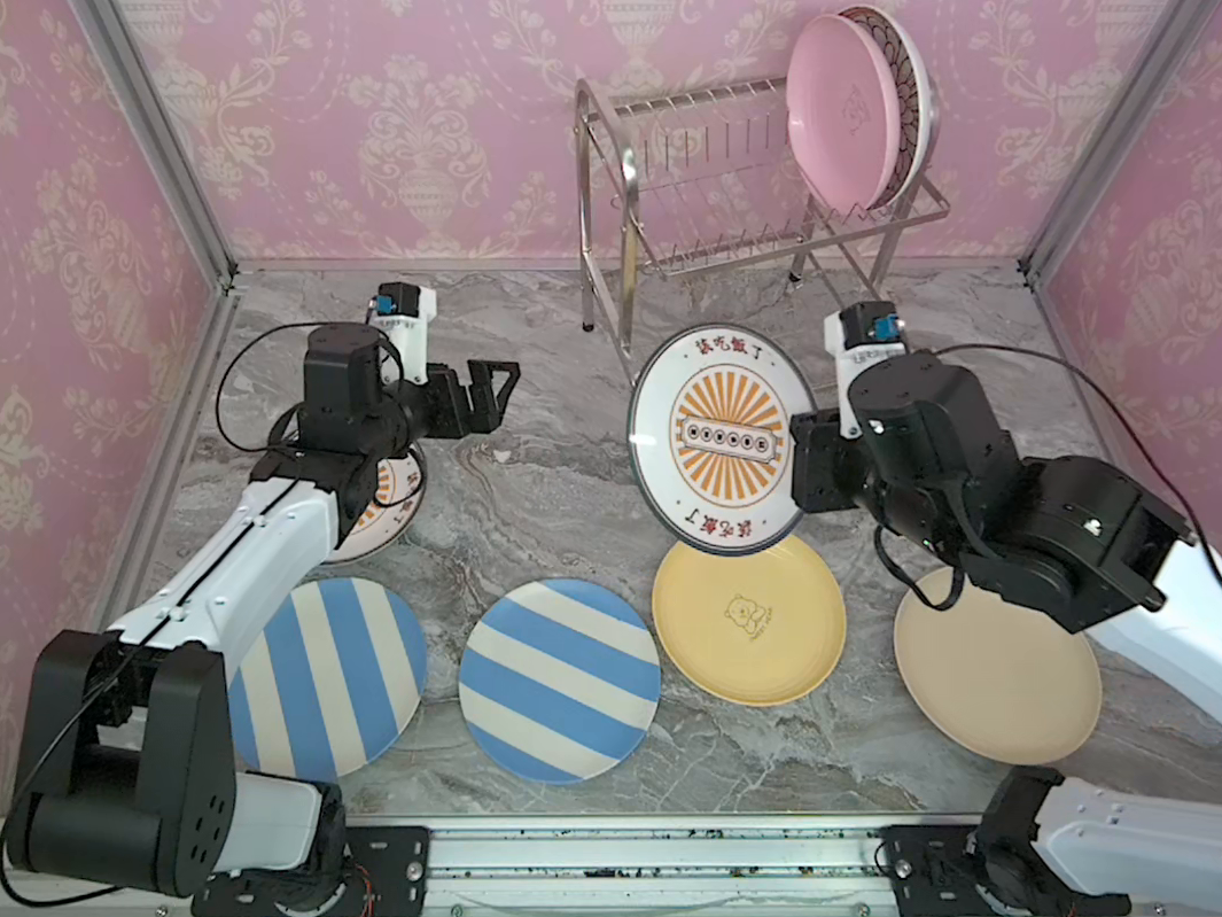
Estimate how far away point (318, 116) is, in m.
1.081
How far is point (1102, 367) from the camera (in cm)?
113.7
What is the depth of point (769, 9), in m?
0.968
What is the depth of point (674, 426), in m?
0.785
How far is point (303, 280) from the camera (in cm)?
122.6
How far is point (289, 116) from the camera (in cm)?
108.1
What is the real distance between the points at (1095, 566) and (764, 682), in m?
0.492
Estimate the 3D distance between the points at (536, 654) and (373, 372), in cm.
36.6
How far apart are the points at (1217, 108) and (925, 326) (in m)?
0.403
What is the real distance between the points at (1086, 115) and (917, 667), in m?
0.717
